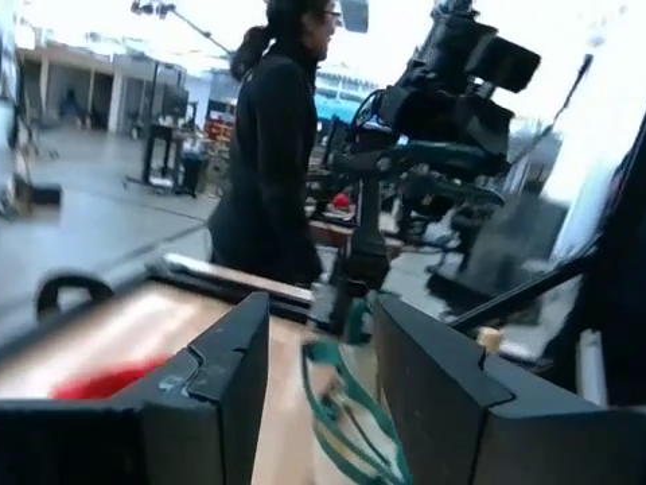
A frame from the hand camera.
Let me know the depth of the person @ 273,150. (Unit: feet) A rough figure will do.
3

Which one is more in the foreground, the point at 57,39 or the point at 11,124?
point at 11,124

Looking at this photo, what's the depth of the point at 47,263, in feet? A rough figure will do.
9

At what distance from the camera does the point at 111,112 appear, in feet? A rough figure will do.
15

Could you work out the distance between the person @ 273,150 and the point at 111,112, in feet? A rough figure will do.
15

Which of the point at 108,112 and the point at 447,93 is at the front, depth-wise?
point at 447,93

How far does the point at 146,206 lie from the point of view of this shot, in feet? A rough figure will do.
15

